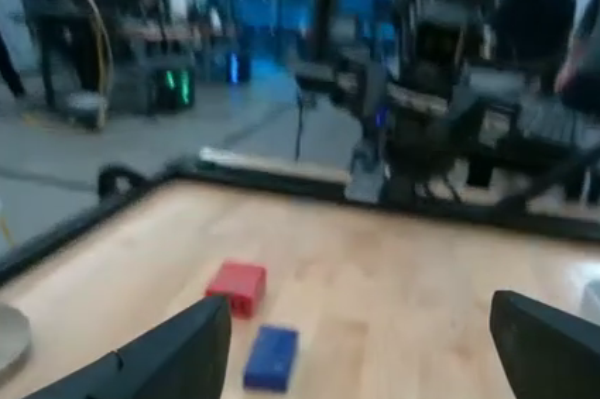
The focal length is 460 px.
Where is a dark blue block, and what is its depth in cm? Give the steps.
Location: (271, 361)
Opposite edges: (250, 354), (292, 365)
Size in pixels = √((292 - 250)² + (365 - 354)²) = 43 px
Real size ≈ 3.5 cm
Distance from the camera = focal length × real size / size in pixels = 460 × 3.5 / 43 = 37.4 cm
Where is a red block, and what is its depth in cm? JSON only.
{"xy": [239, 281], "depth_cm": 43.6}
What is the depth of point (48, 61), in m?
4.198
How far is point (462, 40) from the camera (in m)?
0.408
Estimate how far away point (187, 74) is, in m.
4.927
